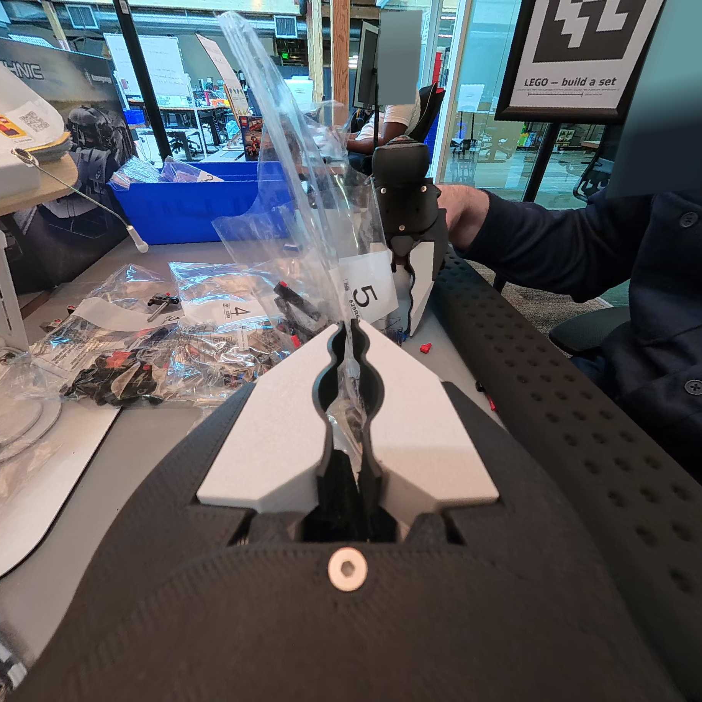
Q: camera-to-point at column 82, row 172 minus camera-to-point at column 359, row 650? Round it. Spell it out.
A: forty-five centimetres
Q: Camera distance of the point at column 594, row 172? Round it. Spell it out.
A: two hundred forty-seven centimetres
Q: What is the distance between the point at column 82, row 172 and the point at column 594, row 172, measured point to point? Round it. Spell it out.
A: three hundred twenty-seven centimetres
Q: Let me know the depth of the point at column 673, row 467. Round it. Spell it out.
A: twenty-one centimetres
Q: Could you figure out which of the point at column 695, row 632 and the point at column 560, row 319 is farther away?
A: the point at column 560, row 319
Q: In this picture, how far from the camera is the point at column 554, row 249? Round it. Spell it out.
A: forty-two centimetres
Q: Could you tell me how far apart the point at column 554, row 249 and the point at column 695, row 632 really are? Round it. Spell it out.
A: forty centimetres
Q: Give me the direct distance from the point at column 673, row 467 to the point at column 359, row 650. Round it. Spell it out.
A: twenty-eight centimetres
